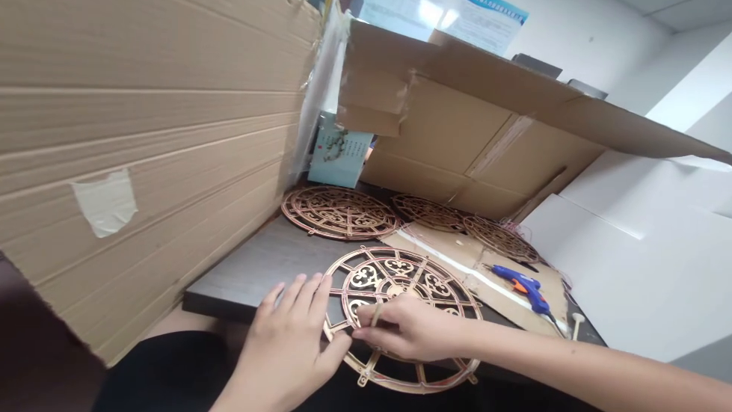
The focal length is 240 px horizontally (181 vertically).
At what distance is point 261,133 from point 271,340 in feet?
1.017

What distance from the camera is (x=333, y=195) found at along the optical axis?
25.15 inches

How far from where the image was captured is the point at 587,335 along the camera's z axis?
0.425 metres

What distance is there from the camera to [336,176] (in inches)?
28.23

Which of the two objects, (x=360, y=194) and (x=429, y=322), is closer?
(x=429, y=322)

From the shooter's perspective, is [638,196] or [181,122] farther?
[638,196]

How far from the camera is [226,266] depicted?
0.361 metres

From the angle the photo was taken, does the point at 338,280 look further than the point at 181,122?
Yes

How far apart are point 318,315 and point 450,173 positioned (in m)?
0.647

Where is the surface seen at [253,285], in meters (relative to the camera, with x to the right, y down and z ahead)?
(-0.142, 0.134, 0.340)

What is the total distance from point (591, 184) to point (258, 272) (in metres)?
0.888

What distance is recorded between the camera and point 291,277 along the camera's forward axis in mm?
364

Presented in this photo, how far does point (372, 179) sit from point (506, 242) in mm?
501

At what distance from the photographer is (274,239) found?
435mm

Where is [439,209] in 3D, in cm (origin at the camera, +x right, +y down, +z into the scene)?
(25.4, 1.5, 79.1)

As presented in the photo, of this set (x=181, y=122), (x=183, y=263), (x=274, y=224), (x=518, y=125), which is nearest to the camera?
(x=181, y=122)

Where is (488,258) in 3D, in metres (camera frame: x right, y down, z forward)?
(0.304, 0.171, 0.571)

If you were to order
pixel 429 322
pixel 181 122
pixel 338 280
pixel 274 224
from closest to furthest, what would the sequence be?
pixel 181 122 → pixel 429 322 → pixel 338 280 → pixel 274 224

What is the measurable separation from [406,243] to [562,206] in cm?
56.5

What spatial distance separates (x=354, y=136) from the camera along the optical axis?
63.3cm

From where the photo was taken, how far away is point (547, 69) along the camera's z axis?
1500mm

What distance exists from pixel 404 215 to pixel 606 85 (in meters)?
2.399

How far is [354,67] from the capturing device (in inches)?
21.19
